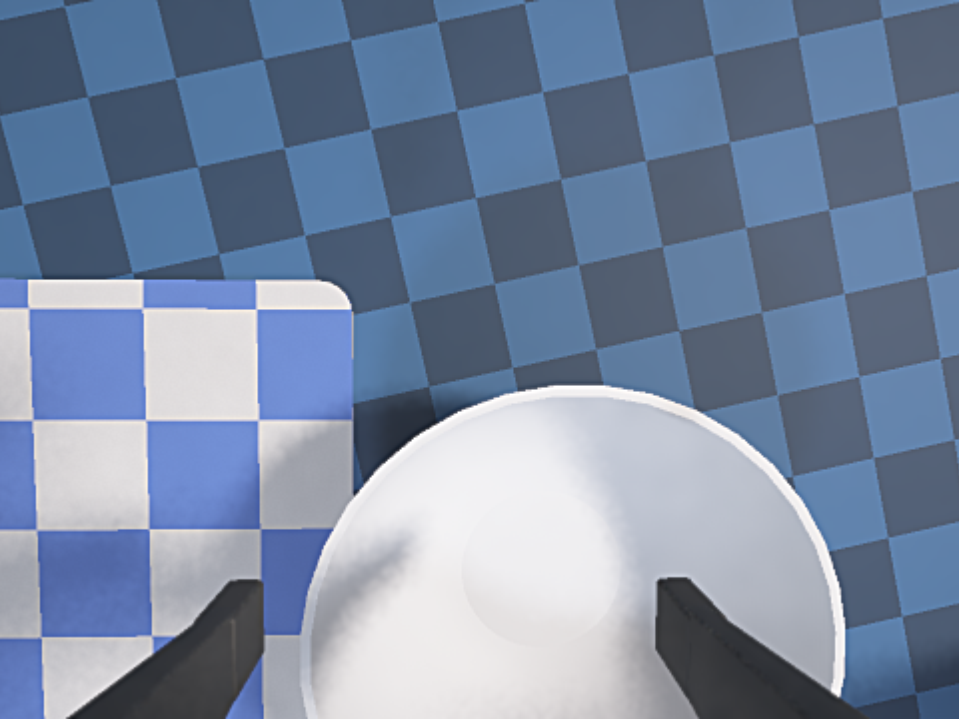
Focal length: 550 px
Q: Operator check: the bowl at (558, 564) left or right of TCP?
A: right
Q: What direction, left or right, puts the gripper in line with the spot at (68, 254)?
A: left
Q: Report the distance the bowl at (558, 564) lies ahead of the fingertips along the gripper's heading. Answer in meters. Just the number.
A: 0.094
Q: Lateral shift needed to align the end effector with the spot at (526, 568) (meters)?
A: 0.028 right
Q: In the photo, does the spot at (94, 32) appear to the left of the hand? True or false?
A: True
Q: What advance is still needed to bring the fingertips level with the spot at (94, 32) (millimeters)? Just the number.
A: 99
